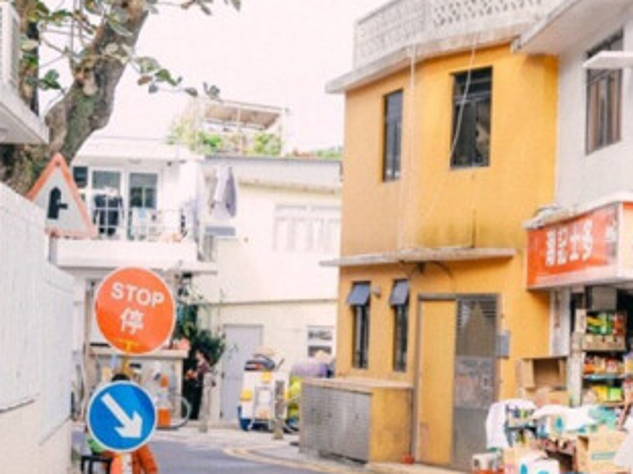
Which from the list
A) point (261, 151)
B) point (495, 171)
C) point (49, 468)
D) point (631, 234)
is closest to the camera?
point (49, 468)

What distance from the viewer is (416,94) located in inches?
1041

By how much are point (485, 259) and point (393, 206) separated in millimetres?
3501

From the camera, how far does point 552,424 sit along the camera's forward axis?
58.9 ft

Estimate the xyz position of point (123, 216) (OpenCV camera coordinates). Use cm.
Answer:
(-493, -52, 4131)

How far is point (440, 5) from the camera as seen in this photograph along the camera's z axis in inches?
1015

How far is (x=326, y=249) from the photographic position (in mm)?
45916

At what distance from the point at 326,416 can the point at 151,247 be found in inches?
453

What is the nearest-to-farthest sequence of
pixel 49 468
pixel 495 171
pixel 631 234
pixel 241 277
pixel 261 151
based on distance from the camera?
pixel 49 468, pixel 631 234, pixel 495 171, pixel 241 277, pixel 261 151

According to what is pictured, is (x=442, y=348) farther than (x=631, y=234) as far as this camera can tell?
Yes

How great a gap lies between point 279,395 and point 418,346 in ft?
41.5

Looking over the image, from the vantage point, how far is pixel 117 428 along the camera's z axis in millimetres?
13419

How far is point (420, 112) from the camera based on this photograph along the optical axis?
2626 cm

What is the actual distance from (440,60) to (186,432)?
14.7 m

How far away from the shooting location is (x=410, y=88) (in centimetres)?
2672

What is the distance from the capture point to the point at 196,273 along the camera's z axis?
4023 cm

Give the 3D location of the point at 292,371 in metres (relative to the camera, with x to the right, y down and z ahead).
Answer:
(-0.61, 3.37, 40.44)

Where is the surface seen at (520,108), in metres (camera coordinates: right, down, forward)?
(3.04, -1.91, 24.00)

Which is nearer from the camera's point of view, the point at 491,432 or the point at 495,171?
the point at 491,432

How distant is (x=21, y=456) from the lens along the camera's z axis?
11.1 meters

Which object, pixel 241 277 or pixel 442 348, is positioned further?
pixel 241 277

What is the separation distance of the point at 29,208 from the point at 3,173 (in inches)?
300

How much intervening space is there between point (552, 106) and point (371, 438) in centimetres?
620
